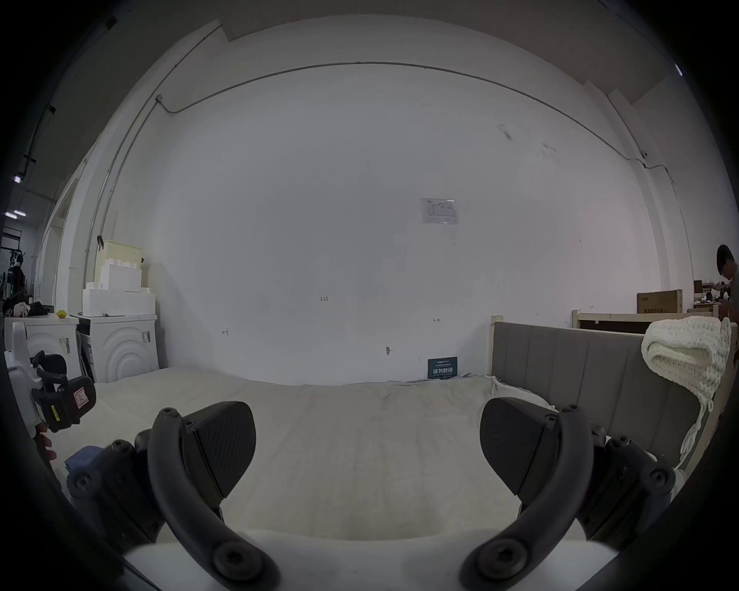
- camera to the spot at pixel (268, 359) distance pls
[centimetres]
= 113.9
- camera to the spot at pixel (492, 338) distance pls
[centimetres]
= 108.2
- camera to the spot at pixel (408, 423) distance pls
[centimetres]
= 66.0
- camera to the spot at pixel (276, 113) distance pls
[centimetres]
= 123.0
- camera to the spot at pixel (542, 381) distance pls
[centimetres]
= 62.6
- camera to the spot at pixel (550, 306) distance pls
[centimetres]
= 119.0
